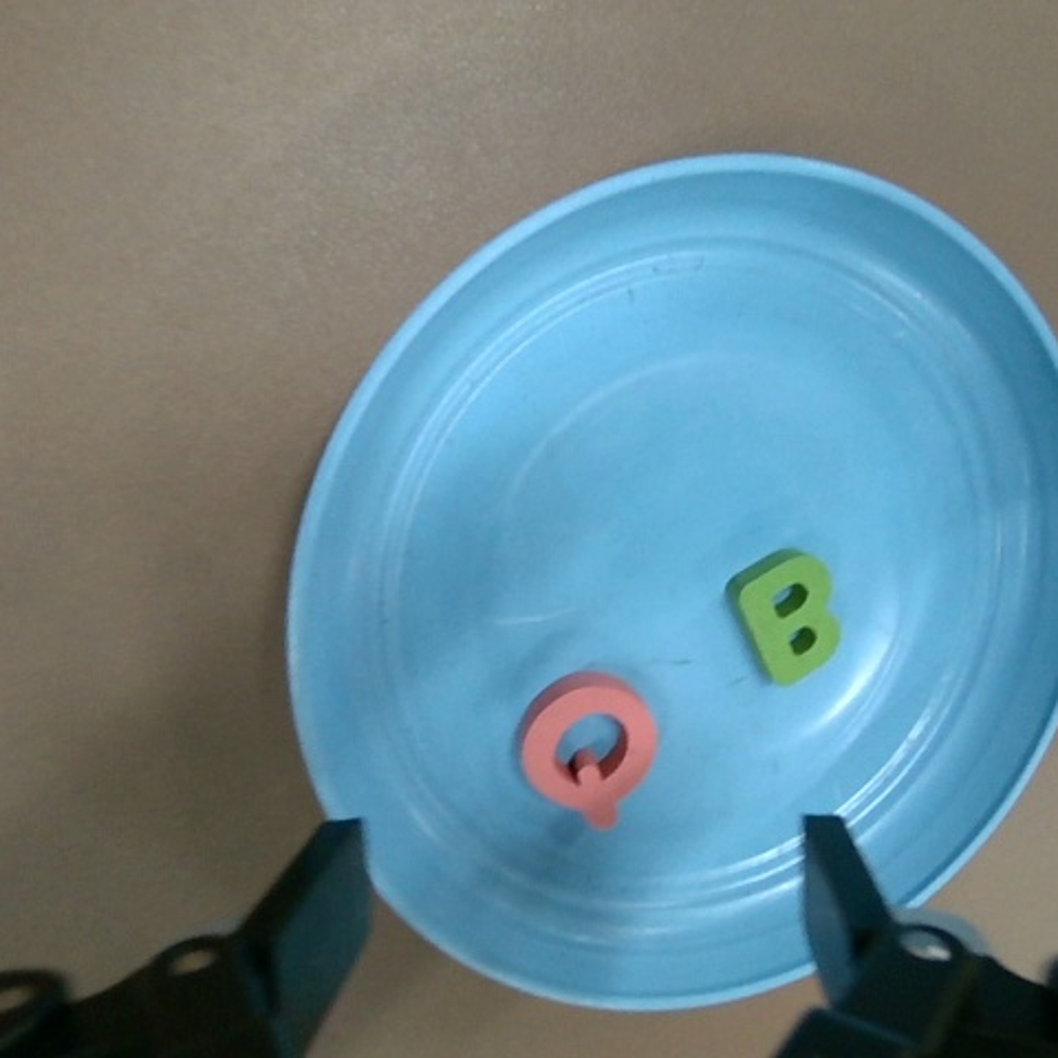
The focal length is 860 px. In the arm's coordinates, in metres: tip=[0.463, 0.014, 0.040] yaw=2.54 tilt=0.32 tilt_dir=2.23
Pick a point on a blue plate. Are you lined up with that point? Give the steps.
Blue plate: pixel (715, 364)
Going straight down, the gripper lands at: (542, 756)
Offset right in the picture: about 0.045 m
Offset up in the picture: about 0.089 m
Picture right, in the arm's axes = (cos(yaw), sin(yaw)) = (cos(2.54), sin(2.54)) = (-0.824, 0.566)
Picture up, in the arm's axes = (-sin(yaw), cos(yaw)) = (-0.566, -0.824)
Move = offset right * picture right + offset up * picture up = 0.045 * (-0.824, 0.566) + 0.089 * (-0.566, -0.824) = (-0.087, -0.048) m
Goal = tip + move = (0.463, 0.014) + (-0.087, -0.048) = (0.376, -0.034) m
Distance to move = sqrt((-0.087)^2 + (-0.048)^2) = 0.099 m
Lined up (within 0.02 m)? 0.099 >= 0.02, so no
